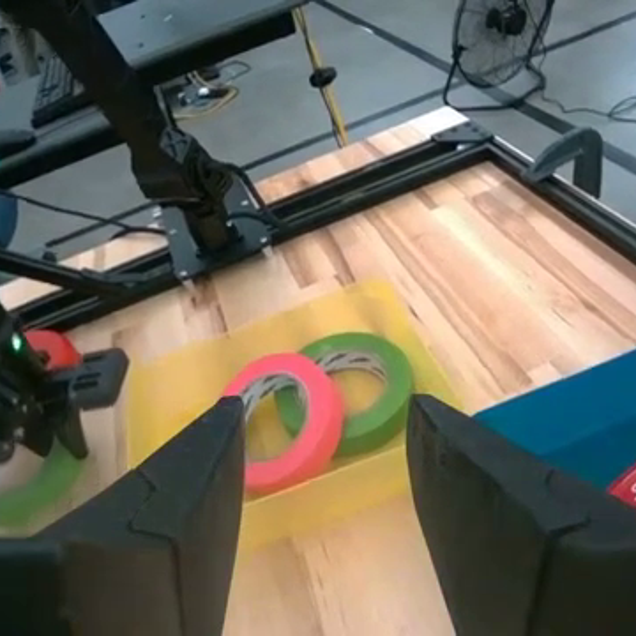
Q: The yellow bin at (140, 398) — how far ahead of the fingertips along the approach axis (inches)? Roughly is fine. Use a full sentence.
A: For the fingertips to be even with the yellow bin at (140, 398), the arm must advance 15 in.
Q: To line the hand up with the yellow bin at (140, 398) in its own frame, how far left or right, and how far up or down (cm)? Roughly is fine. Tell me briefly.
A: Shift 14 cm to the left and 19 cm down.
